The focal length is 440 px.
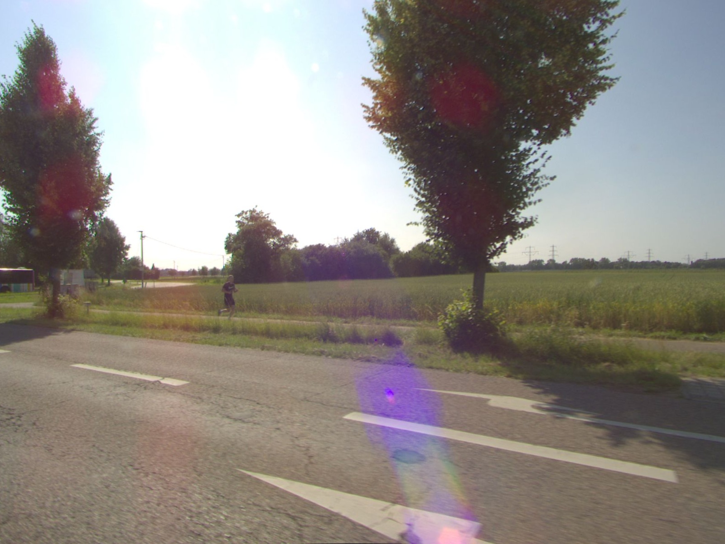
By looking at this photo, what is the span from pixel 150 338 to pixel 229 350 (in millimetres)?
3577

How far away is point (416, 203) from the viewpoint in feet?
36.1

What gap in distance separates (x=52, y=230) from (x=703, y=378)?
2260cm

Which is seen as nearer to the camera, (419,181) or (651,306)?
(419,181)

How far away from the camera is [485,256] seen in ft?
32.5

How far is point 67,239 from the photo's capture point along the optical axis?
63.5 feet

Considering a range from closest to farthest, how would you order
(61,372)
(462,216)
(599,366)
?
(61,372), (599,366), (462,216)

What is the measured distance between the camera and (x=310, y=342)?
1179cm

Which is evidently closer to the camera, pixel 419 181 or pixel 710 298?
pixel 419 181

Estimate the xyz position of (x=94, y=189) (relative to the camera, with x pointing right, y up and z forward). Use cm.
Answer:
(-1173, 347, 1922)

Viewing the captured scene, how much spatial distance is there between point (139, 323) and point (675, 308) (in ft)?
58.2

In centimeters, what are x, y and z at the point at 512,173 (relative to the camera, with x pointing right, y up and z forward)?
(304, 192, 911)

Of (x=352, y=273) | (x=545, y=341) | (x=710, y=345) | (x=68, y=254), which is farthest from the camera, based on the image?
(x=352, y=273)

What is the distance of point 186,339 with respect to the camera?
38.6 feet

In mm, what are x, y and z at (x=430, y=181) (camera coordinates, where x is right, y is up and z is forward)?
(1441, 1855, 9512)

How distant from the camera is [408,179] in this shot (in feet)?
33.7

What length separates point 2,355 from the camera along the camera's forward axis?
9.00m

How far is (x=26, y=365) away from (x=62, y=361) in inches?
21.9

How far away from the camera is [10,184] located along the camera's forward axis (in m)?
17.5

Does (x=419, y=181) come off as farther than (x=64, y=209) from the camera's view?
No

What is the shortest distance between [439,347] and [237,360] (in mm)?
4330

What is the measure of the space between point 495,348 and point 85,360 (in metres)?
8.30

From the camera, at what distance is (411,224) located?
34.8ft
